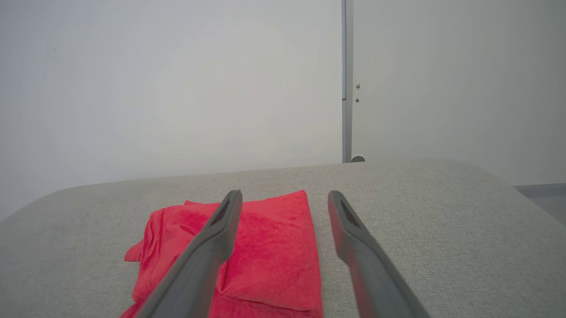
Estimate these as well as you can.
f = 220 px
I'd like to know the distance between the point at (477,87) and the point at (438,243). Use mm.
546 mm.
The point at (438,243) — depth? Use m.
0.252 m.
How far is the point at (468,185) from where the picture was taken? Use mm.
349 mm.
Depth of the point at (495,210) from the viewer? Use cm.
29.2 cm.
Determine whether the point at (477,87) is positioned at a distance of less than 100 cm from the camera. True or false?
True.
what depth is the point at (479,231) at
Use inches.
10.3 in.
